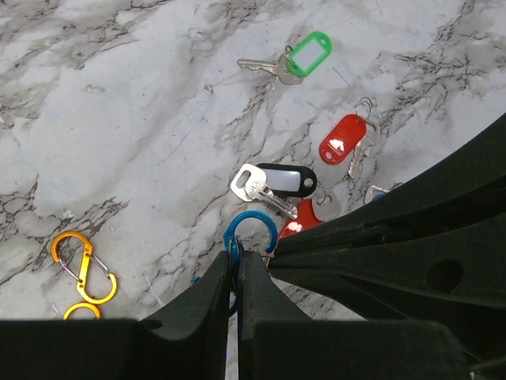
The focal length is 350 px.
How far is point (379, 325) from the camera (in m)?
0.034
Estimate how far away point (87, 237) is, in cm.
22.2
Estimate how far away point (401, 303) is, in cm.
11.2
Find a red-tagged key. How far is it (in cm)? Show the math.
Location: (348, 132)
Edge pixels: (332, 129), (353, 147)
Apparent span = √((353 − 332)² + (147 − 129)²) = 28 px
True span ≈ 2.2 cm
Distance from the camera = focal length × true span / apparent span = 350 × 2.2 / 28 = 27.5 cm
